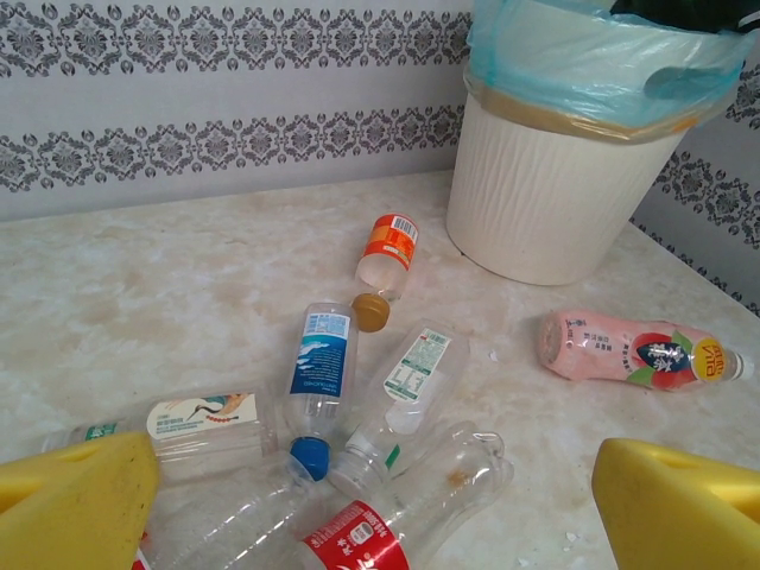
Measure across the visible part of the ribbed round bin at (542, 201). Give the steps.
Actual span ≈ 21.0 cm
Opposite edges: (454, 181), (631, 212)
Span in pixels = √((631 − 454)² + (212 − 181)²) = 180 px
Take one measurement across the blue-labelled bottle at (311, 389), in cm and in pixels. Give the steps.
Actual span ≈ 5.0 cm
Opposite edges: (289, 385), (349, 396)
Span in pixels = √((349 − 289)² + (396 − 385)²) = 61 px
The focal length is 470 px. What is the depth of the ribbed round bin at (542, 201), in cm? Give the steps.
Distance from the camera = focal length × actual span / span in pixels = 470 × 21.0 / 180 = 54.8 cm
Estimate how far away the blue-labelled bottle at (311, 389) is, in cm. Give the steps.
Distance from the camera = focal length × actual span / span in pixels = 470 × 5.0 / 61 = 38.5 cm
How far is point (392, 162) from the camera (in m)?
0.768
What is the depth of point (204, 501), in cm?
31.6
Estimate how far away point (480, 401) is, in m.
0.449
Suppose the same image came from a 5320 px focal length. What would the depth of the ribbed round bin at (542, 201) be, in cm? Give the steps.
Distance from the camera = focal length × actual span / span in pixels = 5320 × 21.0 / 180 = 620.7 cm
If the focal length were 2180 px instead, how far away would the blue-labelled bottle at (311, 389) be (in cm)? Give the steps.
Distance from the camera = focal length × actual span / span in pixels = 2180 × 5.0 / 61 = 178.7 cm
